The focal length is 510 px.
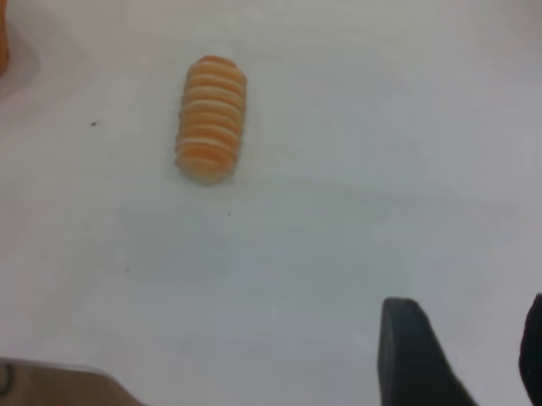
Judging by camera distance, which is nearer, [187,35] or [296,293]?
[296,293]

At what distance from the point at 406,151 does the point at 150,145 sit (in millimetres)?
262

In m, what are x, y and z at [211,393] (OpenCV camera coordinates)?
(-0.043, 0.146, 0.405)

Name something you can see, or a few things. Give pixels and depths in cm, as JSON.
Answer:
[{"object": "bread", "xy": [212, 118], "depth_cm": 49.3}]

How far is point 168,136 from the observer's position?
0.533 meters

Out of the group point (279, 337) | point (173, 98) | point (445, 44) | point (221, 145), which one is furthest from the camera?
point (445, 44)

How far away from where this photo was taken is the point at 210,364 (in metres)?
0.416

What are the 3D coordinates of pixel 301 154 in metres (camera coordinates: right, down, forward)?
(0.036, -0.054, 0.524)

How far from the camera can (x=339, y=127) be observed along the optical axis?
0.543 metres

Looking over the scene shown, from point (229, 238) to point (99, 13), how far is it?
346 millimetres

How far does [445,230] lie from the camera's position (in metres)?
0.481

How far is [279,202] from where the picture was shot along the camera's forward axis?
49.4 cm

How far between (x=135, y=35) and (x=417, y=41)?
1.087ft

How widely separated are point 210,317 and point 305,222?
0.124m

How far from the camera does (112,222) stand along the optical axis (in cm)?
48.1

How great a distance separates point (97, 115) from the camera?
1.790 feet

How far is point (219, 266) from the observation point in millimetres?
460

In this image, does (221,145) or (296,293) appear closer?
(296,293)
